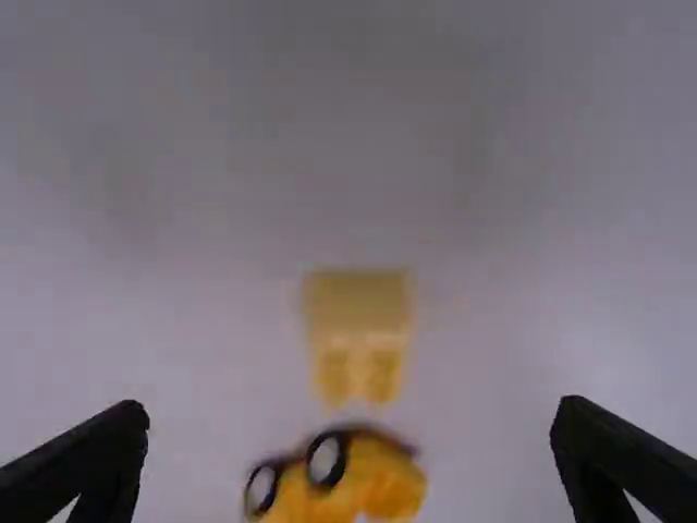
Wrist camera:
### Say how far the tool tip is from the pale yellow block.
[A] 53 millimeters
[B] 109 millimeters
[A] 53 millimeters

